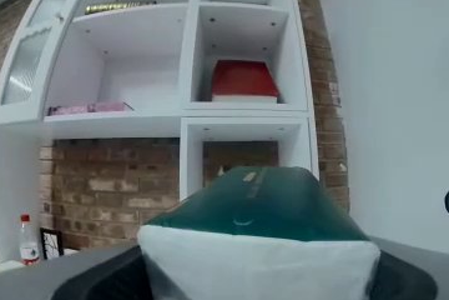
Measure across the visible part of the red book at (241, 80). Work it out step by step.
Actual size ≈ 17.5 cm
Edges: (212, 80), (273, 81)
Apparent size = √((273 − 212)² + (81 − 80)²) = 61 px
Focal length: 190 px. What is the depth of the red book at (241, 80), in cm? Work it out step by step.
Depth = focal length × actual size / apparent size = 190 × 17.5 / 61 = 54.5 cm
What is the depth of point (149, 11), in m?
0.425
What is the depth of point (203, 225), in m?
0.063
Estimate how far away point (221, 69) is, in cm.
57.8
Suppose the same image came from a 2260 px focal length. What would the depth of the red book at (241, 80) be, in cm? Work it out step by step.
Depth = focal length × actual size / apparent size = 2260 × 17.5 / 61 = 648.4 cm
